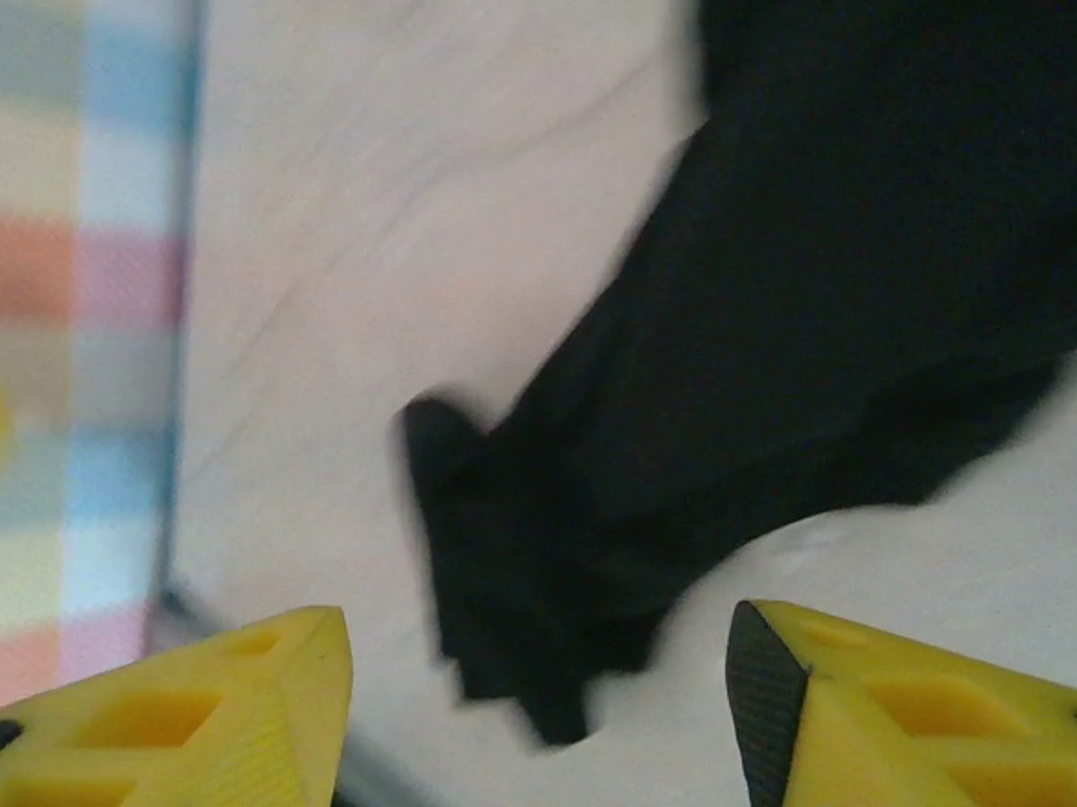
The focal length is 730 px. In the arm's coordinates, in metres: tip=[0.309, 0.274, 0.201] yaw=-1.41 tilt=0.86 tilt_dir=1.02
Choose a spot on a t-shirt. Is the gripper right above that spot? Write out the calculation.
T-shirt: at (831, 292)
Spot straight below the gripper: (916, 499)
Offset right in the picture ≈ -0.015 m
Offset up in the picture ≈ 0.065 m
Picture right, in the arm's axes = (cos(yaw), sin(yaw)) = (cos(-1.41), sin(-1.41)) = (0.160, -0.987)
Picture up, in the arm's axes = (-sin(yaw), cos(yaw)) = (0.987, 0.160)
Move = offset right · picture right + offset up · picture up = -0.015 · (0.160, -0.987) + 0.065 · (0.987, 0.160) = (0.062, 0.025) m
New position = tip + move = (0.309, 0.274) + (0.062, 0.025) = (0.371, 0.299) m
Length of the move = √(0.062² + 0.025²) = 0.067 m
Lined up (within 0.02 m)? 0.067 ≥ 0.02, so no
